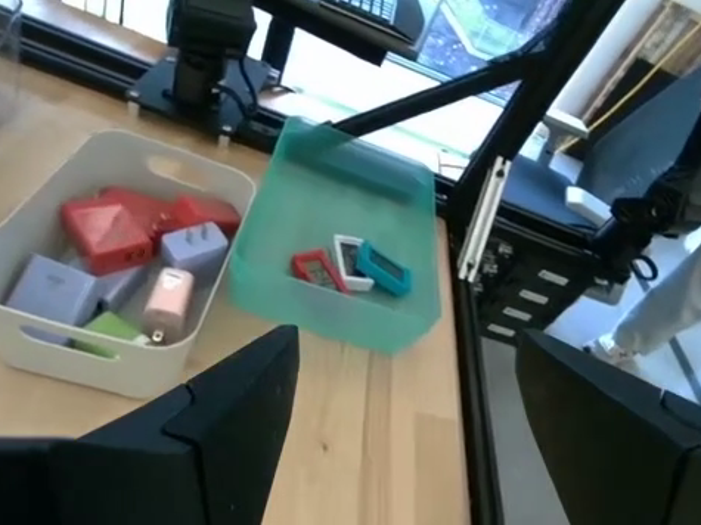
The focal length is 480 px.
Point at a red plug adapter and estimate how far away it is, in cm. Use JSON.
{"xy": [109, 236], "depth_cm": 35.6}
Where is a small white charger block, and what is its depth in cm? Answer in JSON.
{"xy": [359, 282], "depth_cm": 48.4}
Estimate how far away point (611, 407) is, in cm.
7.1
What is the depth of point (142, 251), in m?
0.368
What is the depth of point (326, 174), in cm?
60.7
